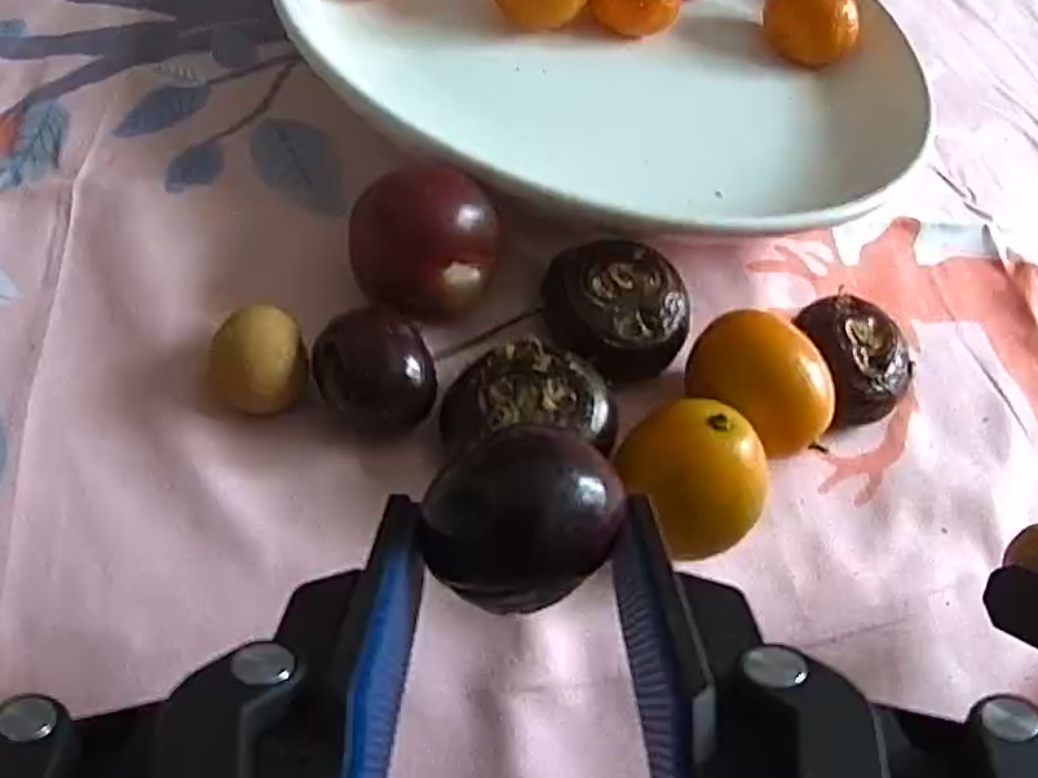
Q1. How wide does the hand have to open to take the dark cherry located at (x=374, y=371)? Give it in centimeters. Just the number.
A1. 2.7

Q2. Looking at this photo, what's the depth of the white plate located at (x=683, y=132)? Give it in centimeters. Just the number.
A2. 26.7

